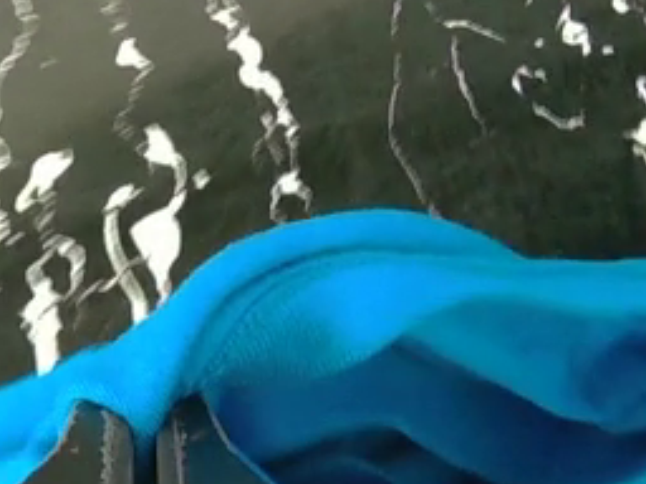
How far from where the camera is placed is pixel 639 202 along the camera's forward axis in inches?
10.75

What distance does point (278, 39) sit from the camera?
0.306m

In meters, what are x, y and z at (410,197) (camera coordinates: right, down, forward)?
(0.024, -0.012, 0.287)

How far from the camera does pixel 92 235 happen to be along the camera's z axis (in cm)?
31.3

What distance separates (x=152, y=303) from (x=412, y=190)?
0.086m

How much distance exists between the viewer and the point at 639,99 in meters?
0.276

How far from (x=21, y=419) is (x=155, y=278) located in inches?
2.50

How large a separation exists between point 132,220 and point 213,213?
0.028 meters

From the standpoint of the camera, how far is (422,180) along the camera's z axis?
287mm

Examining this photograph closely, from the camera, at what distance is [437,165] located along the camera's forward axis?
288mm

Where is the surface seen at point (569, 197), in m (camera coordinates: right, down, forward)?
(0.064, -0.012, 0.277)

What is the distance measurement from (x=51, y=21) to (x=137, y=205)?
0.242 ft

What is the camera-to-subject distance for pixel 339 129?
0.972 feet

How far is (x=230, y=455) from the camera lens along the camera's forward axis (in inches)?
4.23

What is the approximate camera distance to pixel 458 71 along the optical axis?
0.290 metres

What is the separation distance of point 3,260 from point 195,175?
0.242 ft

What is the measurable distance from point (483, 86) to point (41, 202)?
14.4 centimetres

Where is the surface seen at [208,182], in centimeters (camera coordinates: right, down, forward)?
(-3.6, -1.8, 30.5)
